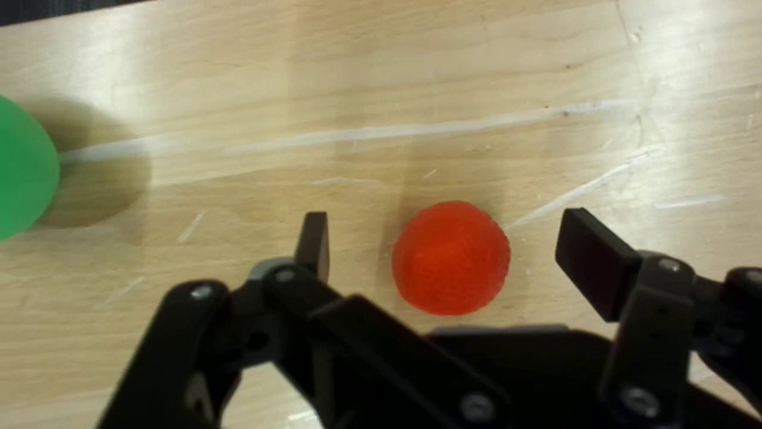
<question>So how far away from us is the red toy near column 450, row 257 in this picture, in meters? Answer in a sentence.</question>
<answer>Relative to the camera, the red toy near column 450, row 257 sits at a depth of 0.149 m.</answer>
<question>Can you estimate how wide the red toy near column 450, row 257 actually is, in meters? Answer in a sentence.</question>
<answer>The width across the red toy near column 450, row 257 works out to 0.043 m.</answer>
